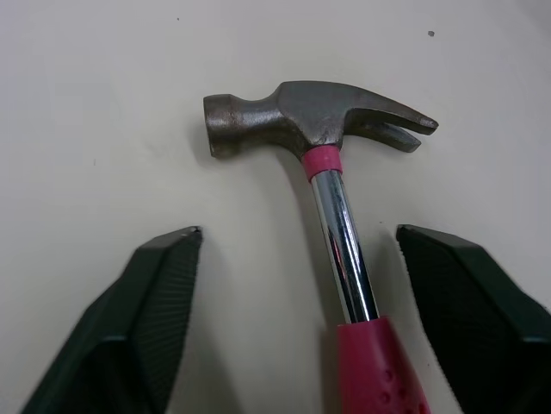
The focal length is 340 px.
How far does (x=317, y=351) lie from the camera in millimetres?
95

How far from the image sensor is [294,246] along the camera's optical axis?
10.5 cm

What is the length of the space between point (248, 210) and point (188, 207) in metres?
0.019

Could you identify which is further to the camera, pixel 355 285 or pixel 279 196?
pixel 279 196

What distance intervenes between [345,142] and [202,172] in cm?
5.1

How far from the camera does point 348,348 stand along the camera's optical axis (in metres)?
0.084

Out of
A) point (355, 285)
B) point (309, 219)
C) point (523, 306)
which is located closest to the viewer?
point (523, 306)

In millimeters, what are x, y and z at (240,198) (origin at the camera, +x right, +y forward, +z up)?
(-11, 111, 3)

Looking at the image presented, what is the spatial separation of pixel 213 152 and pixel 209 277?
1.55 inches

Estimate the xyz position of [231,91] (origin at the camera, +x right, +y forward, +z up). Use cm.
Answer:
(-1.6, 12.7, 4.3)

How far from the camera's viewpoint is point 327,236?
0.319ft

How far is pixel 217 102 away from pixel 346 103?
0.132ft

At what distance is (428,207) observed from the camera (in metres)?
0.112

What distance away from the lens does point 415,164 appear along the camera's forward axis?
11.9 cm

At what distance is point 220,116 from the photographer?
10.3cm

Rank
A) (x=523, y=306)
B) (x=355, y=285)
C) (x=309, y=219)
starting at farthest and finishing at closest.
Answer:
1. (x=309, y=219)
2. (x=355, y=285)
3. (x=523, y=306)

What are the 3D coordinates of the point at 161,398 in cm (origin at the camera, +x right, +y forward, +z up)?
(-2.3, 6.9, -3.9)

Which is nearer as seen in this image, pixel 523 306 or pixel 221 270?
pixel 523 306

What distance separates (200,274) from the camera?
10.0 centimetres

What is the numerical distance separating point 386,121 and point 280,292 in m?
0.066

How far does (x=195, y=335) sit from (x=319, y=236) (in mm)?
47

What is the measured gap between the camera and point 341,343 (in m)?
0.086
